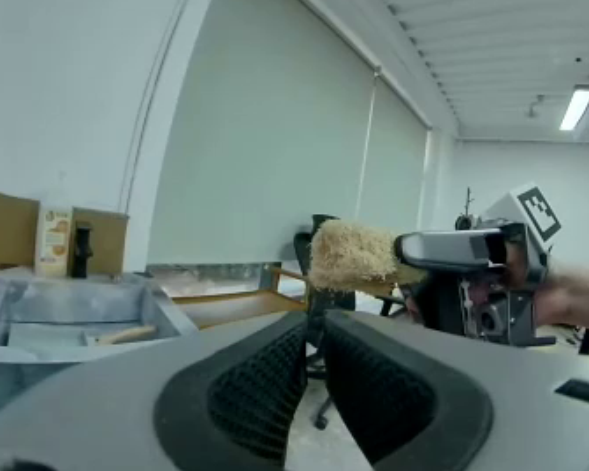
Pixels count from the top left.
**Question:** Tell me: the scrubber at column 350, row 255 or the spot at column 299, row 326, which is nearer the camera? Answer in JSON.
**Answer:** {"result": "spot at column 299, row 326"}

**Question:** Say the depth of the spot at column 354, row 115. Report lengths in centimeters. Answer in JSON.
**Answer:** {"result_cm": 211.8}

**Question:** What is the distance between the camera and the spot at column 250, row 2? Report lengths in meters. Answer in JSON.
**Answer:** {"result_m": 1.199}

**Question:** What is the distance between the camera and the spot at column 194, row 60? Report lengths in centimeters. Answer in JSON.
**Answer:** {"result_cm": 108.3}

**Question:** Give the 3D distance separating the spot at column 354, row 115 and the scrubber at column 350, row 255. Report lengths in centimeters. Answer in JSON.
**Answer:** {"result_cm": 224.8}

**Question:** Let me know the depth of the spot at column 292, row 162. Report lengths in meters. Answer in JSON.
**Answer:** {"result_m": 1.693}

